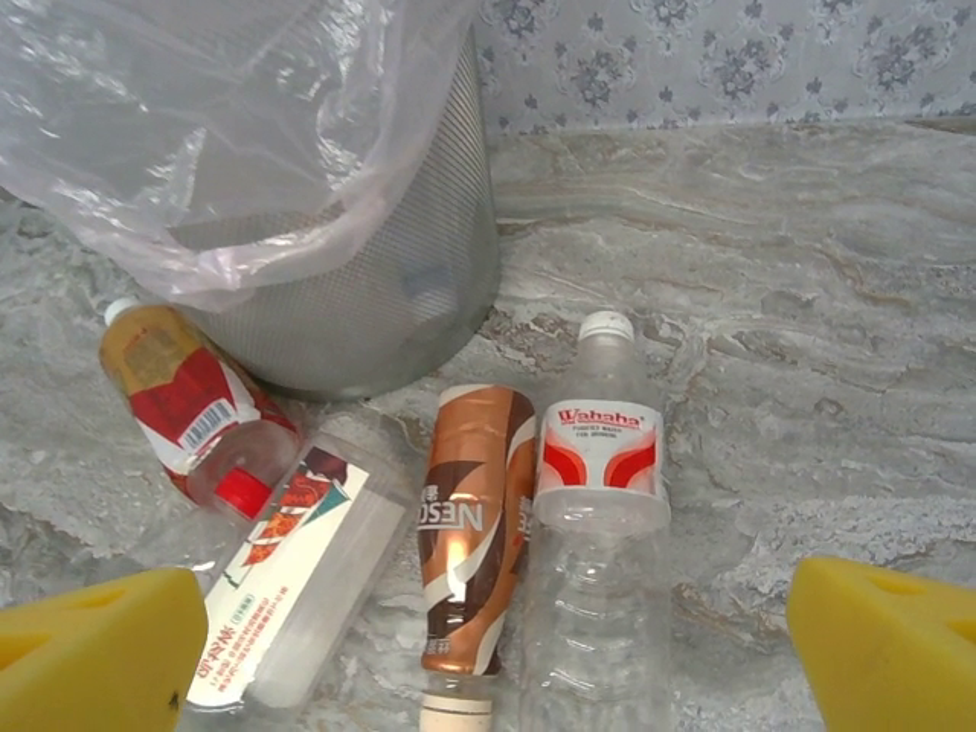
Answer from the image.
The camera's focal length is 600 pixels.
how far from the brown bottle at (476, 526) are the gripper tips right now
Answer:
187 millimeters
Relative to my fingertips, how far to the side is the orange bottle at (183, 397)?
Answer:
173 millimeters left
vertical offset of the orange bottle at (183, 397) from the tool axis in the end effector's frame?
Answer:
86 millimeters down
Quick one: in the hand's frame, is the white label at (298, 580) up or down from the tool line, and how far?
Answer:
128 millimeters down
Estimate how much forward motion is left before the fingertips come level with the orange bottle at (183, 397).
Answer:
226 millimeters
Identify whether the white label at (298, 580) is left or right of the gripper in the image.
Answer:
left
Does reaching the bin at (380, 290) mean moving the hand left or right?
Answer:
left
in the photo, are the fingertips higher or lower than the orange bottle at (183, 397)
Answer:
lower
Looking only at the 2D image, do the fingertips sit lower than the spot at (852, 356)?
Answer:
yes
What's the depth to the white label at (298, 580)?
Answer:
265 millimeters
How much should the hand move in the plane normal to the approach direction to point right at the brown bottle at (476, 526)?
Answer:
7 millimeters left, 113 millimeters down
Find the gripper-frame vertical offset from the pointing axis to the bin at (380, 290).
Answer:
25 millimeters down
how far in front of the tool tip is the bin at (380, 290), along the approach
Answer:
229 millimeters
